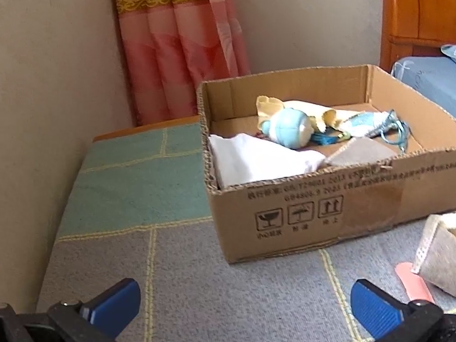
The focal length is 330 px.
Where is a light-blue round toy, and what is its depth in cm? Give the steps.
Pixel: (289, 127)
Edges: (269, 118), (310, 136)
Apparent size = √((310 − 269)² + (136 − 118)²) = 45 px
Physical size ≈ 4.9 cm
Distance = focal length × physical size / apparent size = 330 × 4.9 / 45 = 35.9 cm
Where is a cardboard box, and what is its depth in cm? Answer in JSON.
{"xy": [331, 205], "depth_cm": 24.7}
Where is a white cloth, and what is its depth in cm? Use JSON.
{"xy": [243, 157], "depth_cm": 34.3}
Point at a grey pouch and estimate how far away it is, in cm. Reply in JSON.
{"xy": [454, 265], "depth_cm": 21.3}
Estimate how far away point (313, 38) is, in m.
1.182
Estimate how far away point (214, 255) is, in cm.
28.2
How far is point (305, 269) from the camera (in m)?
0.263
